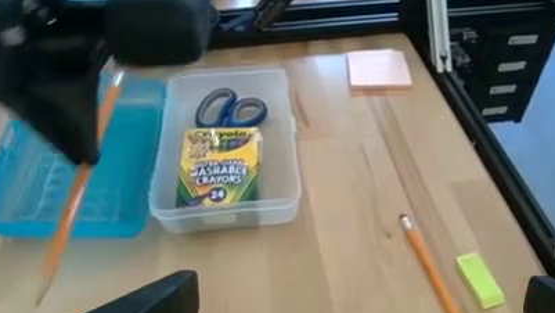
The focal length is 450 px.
### Estimate the distance between the fingertips and the crayon box at (216, 162). In inches, please.
Roughly 12.9 inches.

